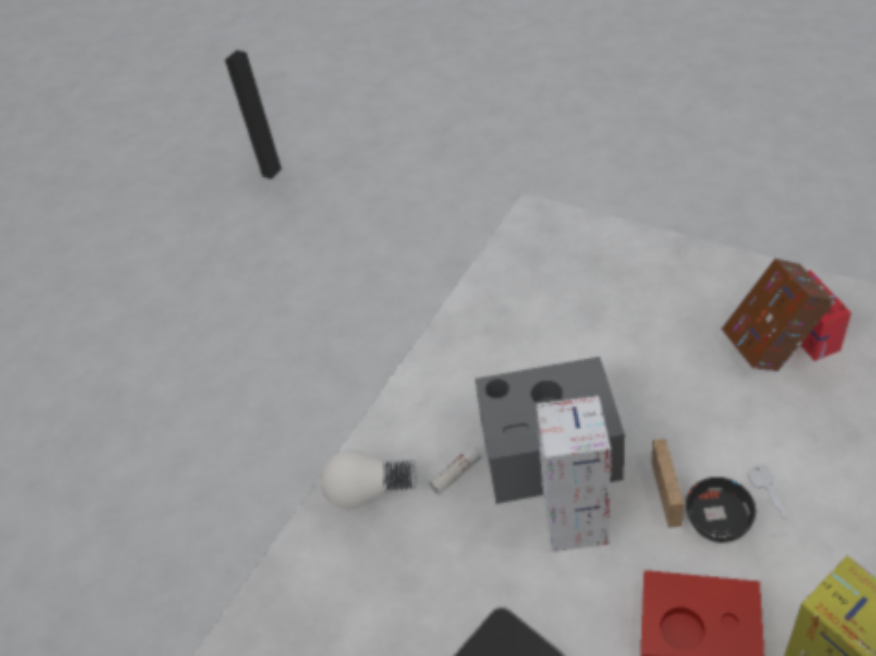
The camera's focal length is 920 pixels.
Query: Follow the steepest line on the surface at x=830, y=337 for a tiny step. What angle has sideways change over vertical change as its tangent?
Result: approx. 0 deg
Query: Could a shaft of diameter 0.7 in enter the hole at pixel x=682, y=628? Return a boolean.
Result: true
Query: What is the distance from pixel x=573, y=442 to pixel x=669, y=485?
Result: approx. 5.1 in
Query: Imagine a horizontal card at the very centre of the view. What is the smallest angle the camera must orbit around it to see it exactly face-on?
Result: approx. 43 deg
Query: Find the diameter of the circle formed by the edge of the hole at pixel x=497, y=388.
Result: approx. 0.8 in
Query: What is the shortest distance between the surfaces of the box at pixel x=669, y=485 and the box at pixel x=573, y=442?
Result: approx. 2.0 in
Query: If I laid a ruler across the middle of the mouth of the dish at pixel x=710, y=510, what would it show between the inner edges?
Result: approx. 2.1 in
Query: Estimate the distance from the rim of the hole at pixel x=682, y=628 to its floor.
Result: approx. 0.4 in
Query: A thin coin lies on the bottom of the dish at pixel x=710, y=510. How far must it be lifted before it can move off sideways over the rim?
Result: approx. 0.5 in
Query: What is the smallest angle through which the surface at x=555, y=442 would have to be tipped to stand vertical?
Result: approx. 90 deg
